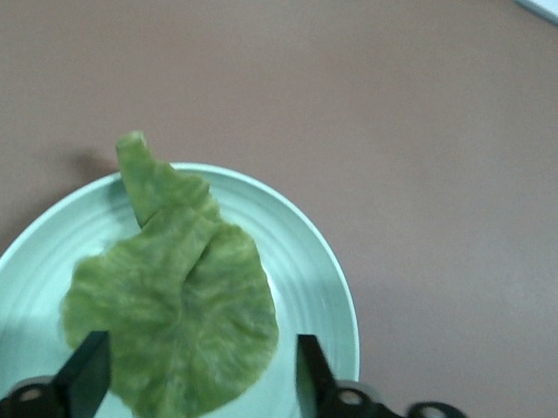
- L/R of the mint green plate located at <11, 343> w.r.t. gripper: left
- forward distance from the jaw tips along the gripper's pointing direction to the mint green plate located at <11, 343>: 1.8 centimeters
